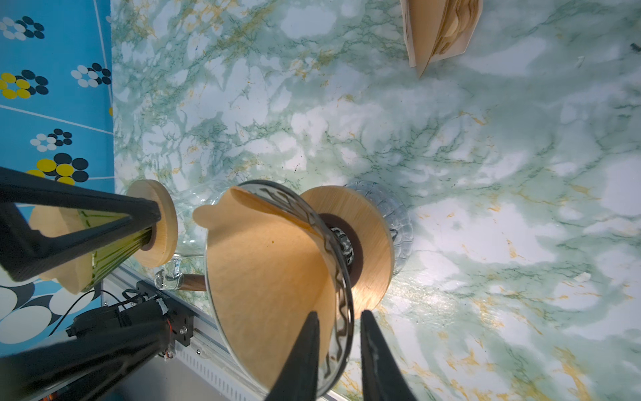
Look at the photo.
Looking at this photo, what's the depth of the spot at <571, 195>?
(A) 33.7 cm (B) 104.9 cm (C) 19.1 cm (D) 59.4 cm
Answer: (C) 19.1 cm
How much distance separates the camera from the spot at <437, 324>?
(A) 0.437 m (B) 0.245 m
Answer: (B) 0.245 m
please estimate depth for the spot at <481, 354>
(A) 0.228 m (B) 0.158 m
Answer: (A) 0.228 m
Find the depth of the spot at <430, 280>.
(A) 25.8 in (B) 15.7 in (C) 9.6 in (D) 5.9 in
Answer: (C) 9.6 in
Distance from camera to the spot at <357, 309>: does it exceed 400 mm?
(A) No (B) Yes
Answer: (A) No
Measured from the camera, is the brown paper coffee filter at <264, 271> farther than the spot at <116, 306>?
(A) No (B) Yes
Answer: (A) No
